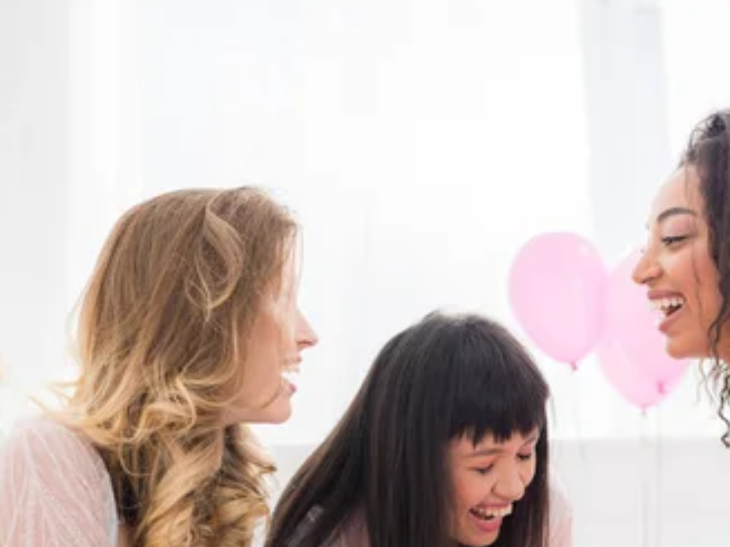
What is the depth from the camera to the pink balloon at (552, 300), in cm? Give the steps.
Edges: (572, 231), (572, 368)
Actual span across the line of sight ≈ 32.3 cm
Span in the image = 368 - 231 = 137 px
Focal length ≈ 1170 px
Depth = focal length × actual span / span in the image = 1170 × 32.3 / 137 = 275.8 cm
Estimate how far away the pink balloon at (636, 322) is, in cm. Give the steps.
Edges: (609, 271), (669, 394)
Actual span across the line of sight ≈ 32.0 cm
Span in the image = √((669 - 609)² + (394 - 271)²) = 137 px
Depth = focal length × actual span / span in the image = 1170 × 32.0 / 137 = 273.3 cm
